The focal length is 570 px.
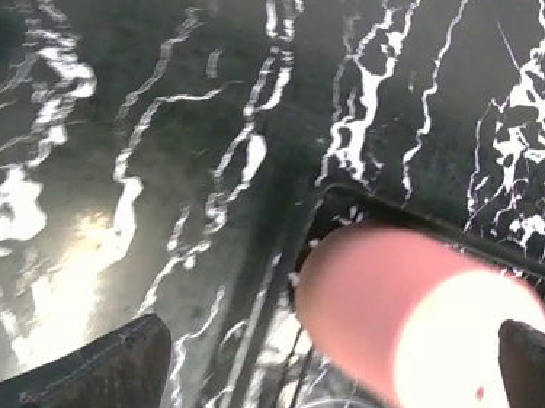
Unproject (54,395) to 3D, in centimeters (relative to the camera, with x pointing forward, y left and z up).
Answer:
(9.2, 3.5, -3.1)

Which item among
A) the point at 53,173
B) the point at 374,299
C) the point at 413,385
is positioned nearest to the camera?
the point at 413,385

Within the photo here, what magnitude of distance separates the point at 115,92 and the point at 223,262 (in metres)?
0.110

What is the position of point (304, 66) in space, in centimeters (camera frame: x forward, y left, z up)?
(33.5, -1.9, 7.9)

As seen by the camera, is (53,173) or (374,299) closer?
(374,299)

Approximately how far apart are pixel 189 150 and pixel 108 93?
52 millimetres

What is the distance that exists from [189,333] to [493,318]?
0.194 meters

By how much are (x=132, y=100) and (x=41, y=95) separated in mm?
47

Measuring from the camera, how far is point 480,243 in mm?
344

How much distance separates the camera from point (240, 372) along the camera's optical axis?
1.088 ft

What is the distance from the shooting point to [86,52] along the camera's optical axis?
0.326m

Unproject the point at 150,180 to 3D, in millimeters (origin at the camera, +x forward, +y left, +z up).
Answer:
(328, 67, 12)

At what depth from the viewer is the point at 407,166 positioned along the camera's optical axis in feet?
1.115

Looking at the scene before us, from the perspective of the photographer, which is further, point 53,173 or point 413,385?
point 53,173

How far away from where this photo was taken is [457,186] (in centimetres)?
34.2

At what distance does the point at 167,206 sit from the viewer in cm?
32.9

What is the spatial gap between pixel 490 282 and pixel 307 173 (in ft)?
0.545

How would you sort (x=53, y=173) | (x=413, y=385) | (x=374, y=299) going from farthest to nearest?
1. (x=53, y=173)
2. (x=374, y=299)
3. (x=413, y=385)

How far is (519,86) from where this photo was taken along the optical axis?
34.6cm

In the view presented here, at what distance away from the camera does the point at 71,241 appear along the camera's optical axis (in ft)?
1.066

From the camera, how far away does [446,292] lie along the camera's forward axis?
0.597ft

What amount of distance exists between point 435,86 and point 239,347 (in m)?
0.196

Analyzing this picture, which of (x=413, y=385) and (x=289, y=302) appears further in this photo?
(x=289, y=302)
